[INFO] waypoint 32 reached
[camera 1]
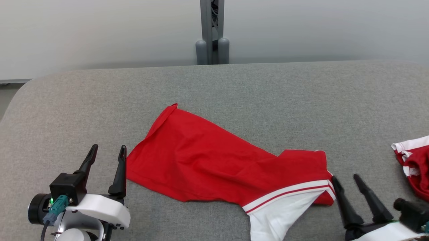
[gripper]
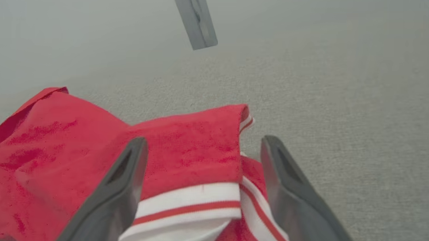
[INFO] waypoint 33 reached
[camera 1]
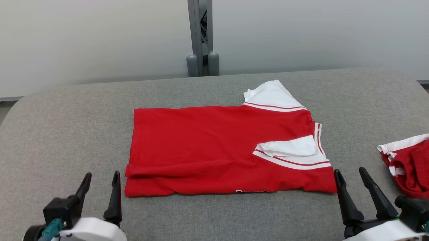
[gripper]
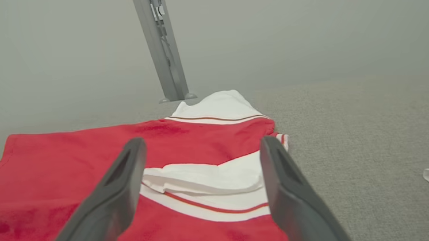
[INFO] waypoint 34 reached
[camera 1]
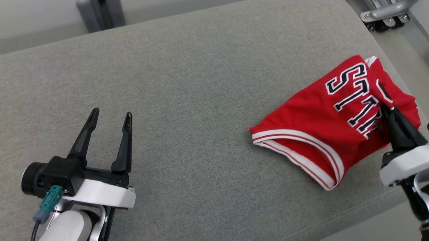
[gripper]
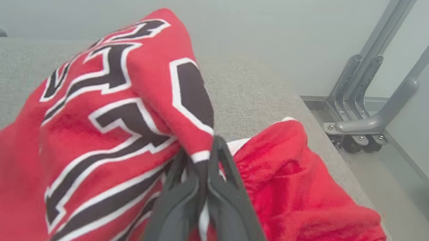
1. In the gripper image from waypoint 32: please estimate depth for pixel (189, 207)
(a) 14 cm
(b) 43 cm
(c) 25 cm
a
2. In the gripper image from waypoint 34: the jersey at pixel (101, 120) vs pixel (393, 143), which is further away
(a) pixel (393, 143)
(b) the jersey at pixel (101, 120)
a
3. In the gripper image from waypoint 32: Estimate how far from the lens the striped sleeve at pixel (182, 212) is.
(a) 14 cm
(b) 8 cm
a
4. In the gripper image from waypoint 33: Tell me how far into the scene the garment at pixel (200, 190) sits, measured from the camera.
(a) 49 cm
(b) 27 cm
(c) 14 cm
b
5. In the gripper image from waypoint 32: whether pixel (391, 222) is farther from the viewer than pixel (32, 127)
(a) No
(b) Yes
a
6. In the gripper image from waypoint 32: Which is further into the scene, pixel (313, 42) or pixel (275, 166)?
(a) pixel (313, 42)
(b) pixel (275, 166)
a
